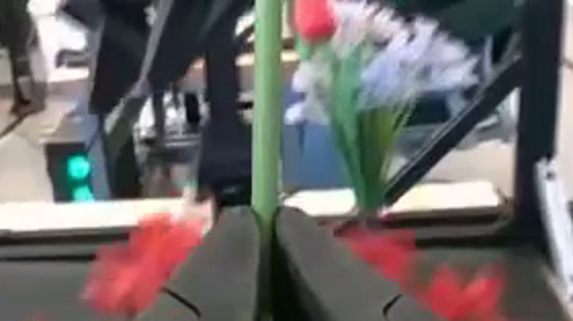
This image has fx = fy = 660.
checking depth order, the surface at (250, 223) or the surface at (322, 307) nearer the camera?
The surface at (322, 307)
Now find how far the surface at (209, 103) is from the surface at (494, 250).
38.6 cm
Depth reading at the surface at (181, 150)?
294.4 cm
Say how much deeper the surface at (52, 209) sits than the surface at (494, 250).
15.1 cm
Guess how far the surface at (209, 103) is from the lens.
75.1 cm
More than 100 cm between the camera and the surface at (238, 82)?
No
